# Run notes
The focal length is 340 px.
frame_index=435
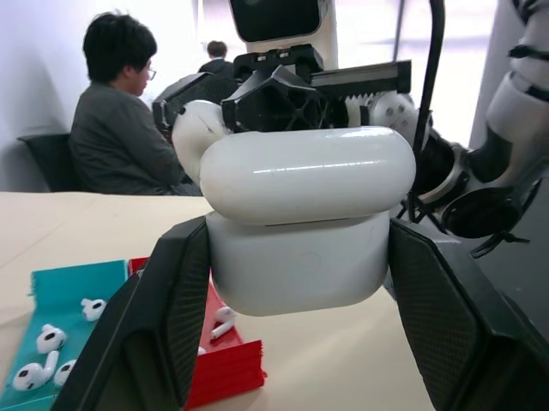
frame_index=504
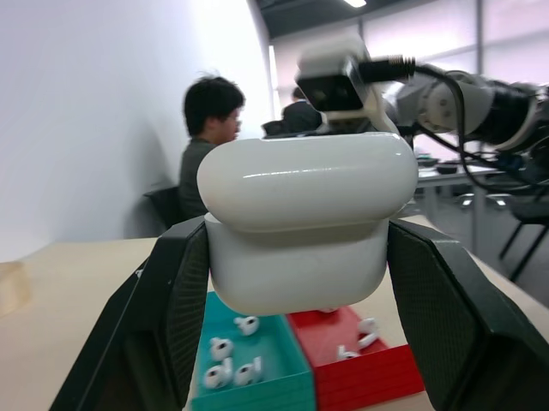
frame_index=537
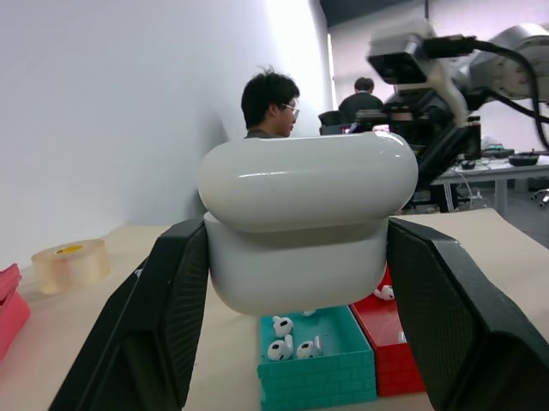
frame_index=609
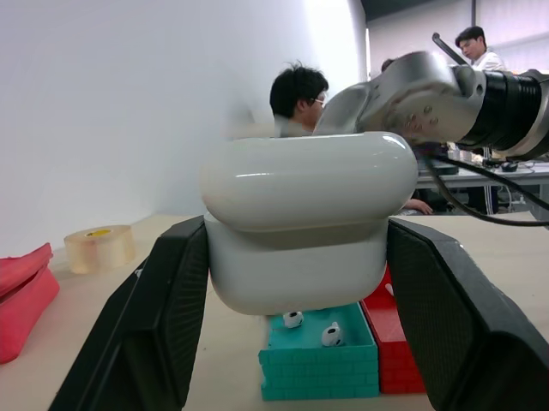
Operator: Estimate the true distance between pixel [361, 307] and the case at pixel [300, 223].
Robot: 206 mm
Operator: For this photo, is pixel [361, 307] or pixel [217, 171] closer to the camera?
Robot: pixel [217, 171]
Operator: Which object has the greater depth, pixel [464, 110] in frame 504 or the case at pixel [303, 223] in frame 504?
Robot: pixel [464, 110] in frame 504
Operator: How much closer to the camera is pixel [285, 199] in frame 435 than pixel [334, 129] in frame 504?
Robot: 193 mm
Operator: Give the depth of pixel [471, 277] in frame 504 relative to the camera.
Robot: 65 mm
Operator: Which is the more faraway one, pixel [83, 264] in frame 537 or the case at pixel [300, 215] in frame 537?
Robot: pixel [83, 264] in frame 537
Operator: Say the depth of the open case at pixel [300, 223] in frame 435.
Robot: 86 mm
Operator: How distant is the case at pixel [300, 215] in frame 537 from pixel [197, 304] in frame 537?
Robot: 33 mm
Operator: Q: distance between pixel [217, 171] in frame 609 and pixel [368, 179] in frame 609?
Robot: 34 mm
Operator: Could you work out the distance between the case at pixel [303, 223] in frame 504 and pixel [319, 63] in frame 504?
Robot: 171 mm
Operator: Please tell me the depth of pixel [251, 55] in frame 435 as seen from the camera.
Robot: 165 mm
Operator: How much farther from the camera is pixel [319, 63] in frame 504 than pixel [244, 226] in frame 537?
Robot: 139 mm
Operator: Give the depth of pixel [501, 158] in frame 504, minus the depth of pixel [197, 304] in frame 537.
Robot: 262 mm
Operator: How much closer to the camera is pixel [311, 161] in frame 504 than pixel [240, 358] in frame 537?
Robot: 195 mm
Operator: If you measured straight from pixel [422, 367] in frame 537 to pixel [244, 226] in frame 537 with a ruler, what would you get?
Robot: 52 mm
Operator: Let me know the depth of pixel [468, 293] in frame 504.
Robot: 62 mm
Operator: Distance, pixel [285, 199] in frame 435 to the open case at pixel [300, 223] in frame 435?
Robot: 11 mm
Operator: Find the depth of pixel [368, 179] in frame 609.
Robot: 78 mm
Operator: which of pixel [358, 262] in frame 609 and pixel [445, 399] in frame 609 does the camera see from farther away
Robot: pixel [358, 262] in frame 609
